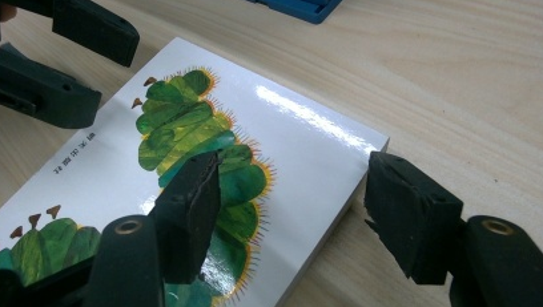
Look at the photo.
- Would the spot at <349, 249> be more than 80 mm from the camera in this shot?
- yes
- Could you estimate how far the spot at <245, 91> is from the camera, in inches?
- approx. 5.3 in
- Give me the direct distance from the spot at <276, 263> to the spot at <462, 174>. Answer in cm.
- approx. 8.1 cm
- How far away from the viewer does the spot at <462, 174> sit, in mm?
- approx. 114 mm
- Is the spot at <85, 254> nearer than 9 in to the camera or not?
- yes
